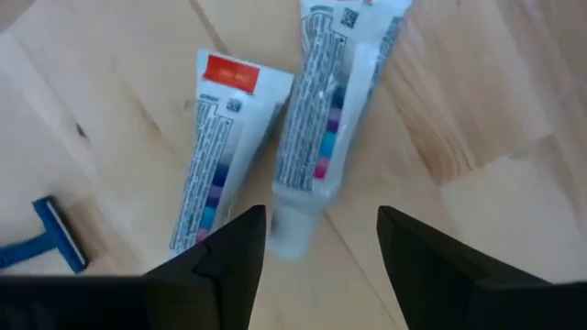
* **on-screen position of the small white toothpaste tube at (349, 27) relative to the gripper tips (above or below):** above
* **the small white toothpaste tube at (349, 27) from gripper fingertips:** 6.5 cm
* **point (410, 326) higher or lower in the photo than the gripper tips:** lower
